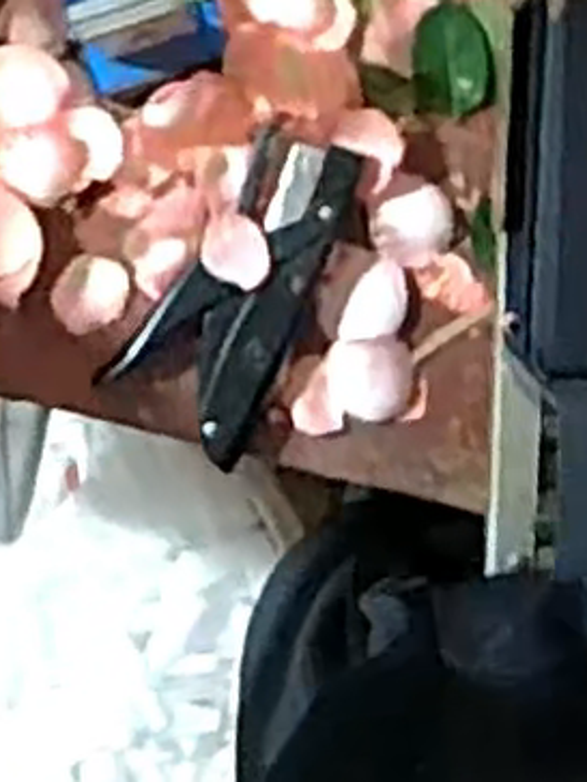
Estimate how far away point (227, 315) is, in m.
0.644
